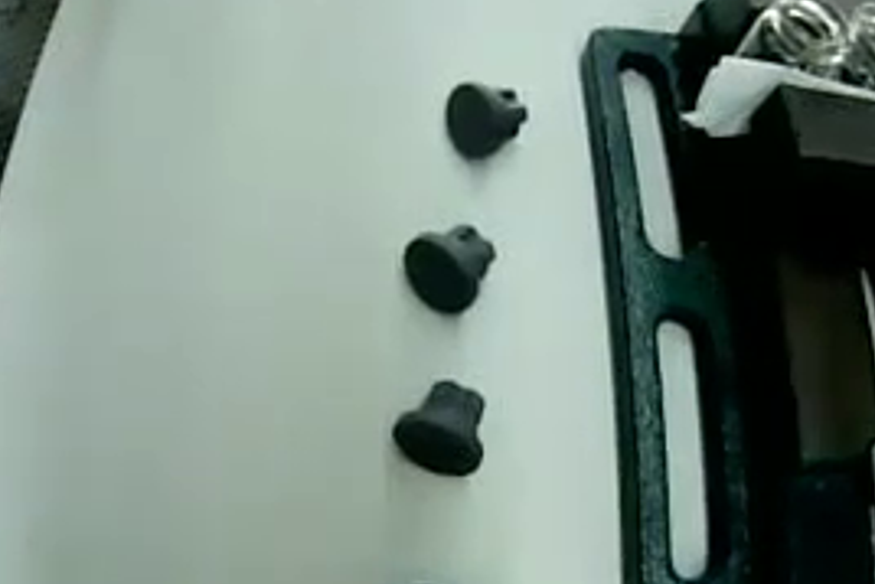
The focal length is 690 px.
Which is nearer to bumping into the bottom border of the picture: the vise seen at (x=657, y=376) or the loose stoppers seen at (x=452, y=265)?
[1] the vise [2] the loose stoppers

1

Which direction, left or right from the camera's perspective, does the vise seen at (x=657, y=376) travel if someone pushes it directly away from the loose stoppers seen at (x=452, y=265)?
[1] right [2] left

1

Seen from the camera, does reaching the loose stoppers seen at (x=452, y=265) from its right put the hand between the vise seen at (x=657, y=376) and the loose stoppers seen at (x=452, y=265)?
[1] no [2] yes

2

